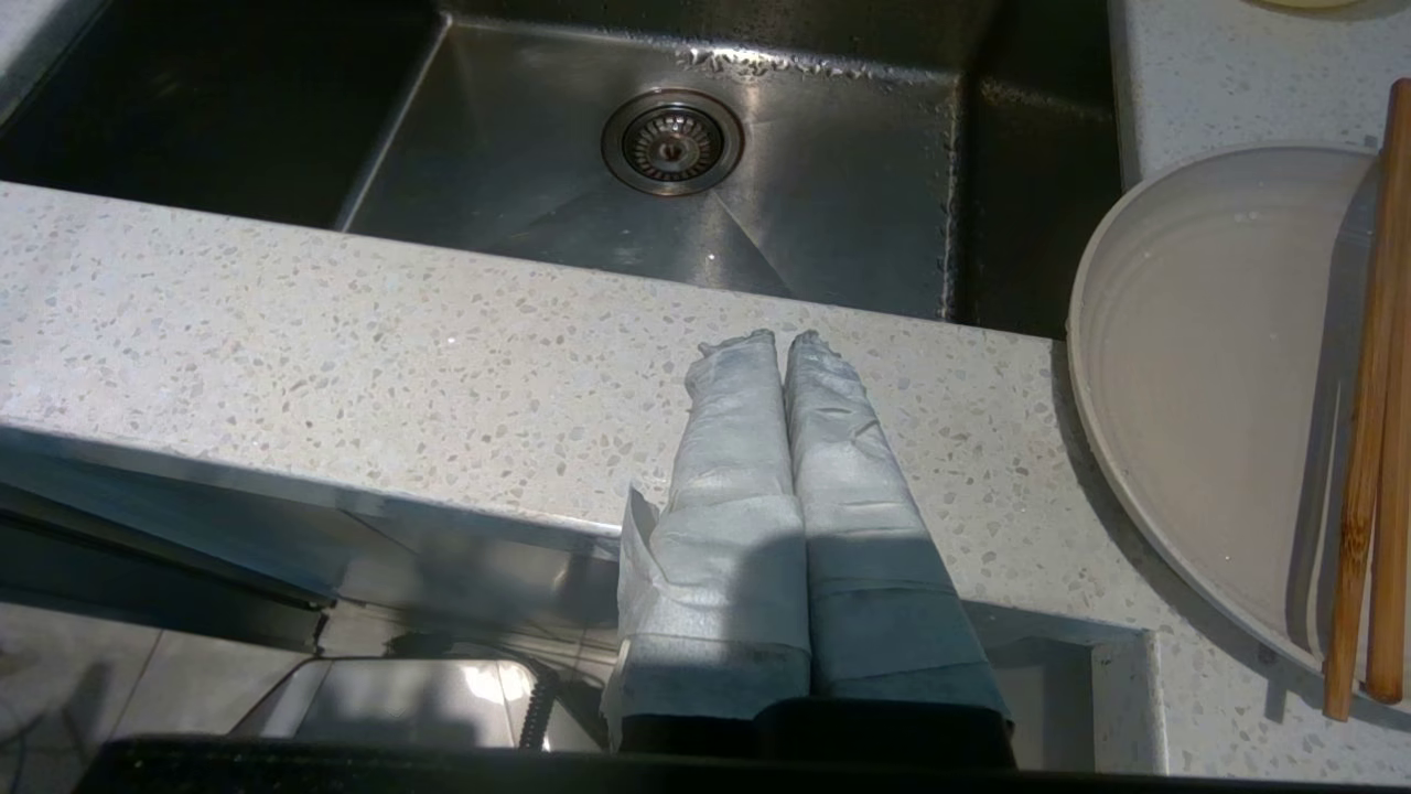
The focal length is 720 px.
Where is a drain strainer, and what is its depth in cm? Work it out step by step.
Location: (674, 139)
Edges: (602, 142), (741, 142)
Size in pixels = 741 - 602 = 139 px
True size ≈ 11.7 cm
Depth = focal length * true size / size in pixels = 720 * 11.7 / 139 = 60.6 cm
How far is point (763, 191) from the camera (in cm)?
57.9
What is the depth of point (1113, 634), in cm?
22.6
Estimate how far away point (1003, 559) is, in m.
0.23
